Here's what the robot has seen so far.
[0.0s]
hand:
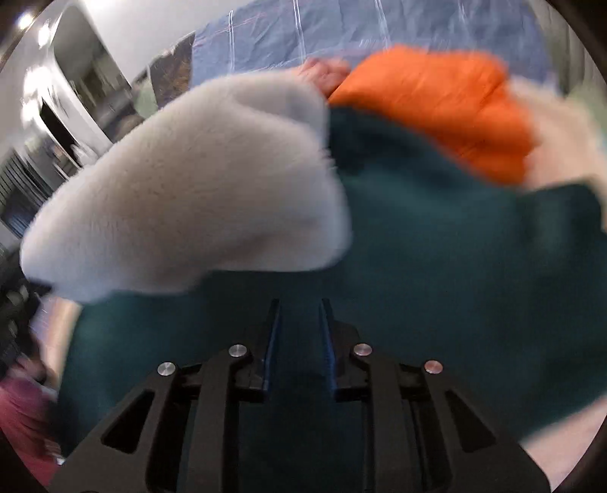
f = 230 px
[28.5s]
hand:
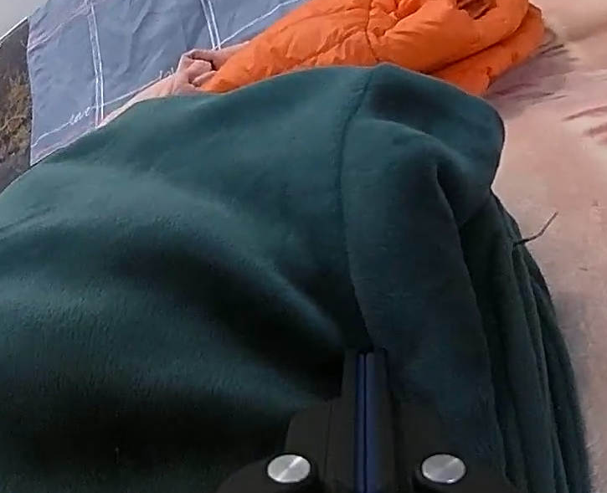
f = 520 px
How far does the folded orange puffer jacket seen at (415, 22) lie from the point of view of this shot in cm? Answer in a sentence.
The folded orange puffer jacket seen at (415, 22) sits about 28.3 cm away.
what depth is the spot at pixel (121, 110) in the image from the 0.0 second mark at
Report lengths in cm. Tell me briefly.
Around 186.9 cm.
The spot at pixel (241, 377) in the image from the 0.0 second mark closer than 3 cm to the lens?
no
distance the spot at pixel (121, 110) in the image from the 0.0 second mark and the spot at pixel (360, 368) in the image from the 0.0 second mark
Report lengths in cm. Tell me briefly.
Close to 335.1 cm.
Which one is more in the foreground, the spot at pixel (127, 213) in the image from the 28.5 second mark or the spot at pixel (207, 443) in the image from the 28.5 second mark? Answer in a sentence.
It's the spot at pixel (207, 443) in the image from the 28.5 second mark.
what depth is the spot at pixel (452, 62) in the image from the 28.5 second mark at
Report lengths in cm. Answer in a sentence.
I'd estimate 29.2 cm.
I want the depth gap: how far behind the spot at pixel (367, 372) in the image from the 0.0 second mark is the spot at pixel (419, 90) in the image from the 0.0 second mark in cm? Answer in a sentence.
The spot at pixel (419, 90) in the image from the 0.0 second mark is 8.8 cm farther back.
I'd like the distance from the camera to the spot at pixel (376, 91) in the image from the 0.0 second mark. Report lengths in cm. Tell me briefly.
Approximately 16.9 cm.
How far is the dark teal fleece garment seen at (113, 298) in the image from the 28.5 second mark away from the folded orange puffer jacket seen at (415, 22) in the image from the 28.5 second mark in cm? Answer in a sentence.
I'd say 25.3 cm.
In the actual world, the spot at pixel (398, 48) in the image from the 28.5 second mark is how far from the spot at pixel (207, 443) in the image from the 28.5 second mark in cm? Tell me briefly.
Around 25.9 cm.
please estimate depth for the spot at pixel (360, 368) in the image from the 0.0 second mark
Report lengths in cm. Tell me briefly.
7.0 cm or so.
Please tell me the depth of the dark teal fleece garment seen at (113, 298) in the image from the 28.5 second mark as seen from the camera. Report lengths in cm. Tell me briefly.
Close to 10.4 cm.
